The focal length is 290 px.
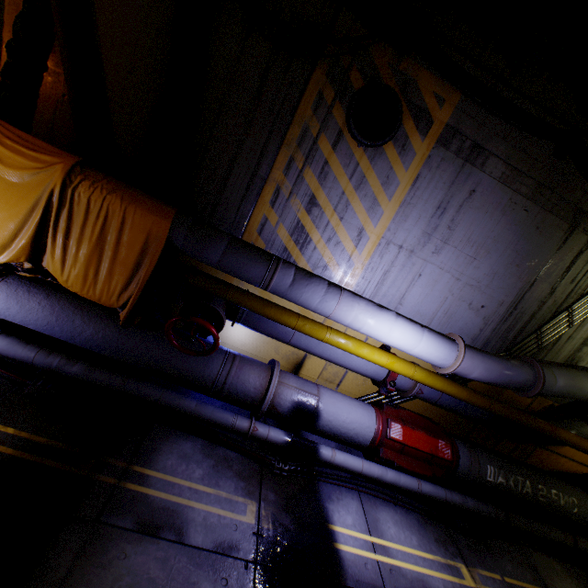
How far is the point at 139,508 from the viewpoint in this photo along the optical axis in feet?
9.15

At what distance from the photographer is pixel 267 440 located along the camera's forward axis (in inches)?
157

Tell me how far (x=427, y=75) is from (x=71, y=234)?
524 cm

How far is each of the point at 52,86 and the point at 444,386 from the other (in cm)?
713

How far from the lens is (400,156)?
4.54 meters

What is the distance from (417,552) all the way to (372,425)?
154cm

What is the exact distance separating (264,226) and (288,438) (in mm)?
3205

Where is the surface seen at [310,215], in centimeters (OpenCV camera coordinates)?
(26, -127, 475)

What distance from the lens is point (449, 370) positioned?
4309 millimetres

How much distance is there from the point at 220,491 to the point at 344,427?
2.02m

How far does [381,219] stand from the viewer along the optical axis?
482 centimetres

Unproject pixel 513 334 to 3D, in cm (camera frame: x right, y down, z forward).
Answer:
(419, 78, 562)

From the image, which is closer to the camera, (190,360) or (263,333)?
(190,360)

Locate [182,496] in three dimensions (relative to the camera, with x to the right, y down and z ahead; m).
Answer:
(-1.16, 2.11, 3.06)

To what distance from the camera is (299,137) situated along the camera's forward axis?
4391 mm

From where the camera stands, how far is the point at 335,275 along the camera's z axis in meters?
5.08

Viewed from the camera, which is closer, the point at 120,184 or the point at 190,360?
the point at 120,184

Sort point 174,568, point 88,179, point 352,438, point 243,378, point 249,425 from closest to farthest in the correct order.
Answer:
point 174,568
point 88,179
point 249,425
point 243,378
point 352,438

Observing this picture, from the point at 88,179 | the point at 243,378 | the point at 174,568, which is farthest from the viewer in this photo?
the point at 243,378

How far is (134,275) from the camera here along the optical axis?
3.70m

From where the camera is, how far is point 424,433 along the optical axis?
486cm

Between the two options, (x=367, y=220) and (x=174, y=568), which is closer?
(x=174, y=568)

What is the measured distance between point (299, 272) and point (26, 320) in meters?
3.53
